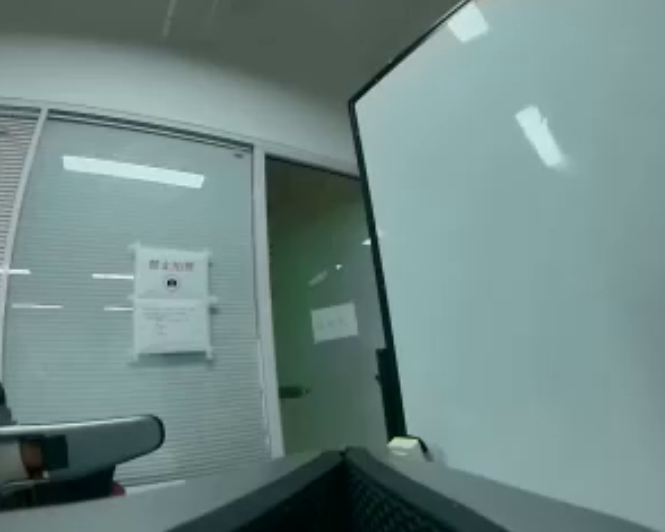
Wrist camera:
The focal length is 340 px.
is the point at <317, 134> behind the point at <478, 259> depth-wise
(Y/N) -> Y
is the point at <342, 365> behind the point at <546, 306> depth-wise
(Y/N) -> Y
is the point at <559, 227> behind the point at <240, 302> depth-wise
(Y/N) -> N
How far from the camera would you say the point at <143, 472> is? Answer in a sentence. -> The scene depth at the point at <143, 472> is 1123 mm.
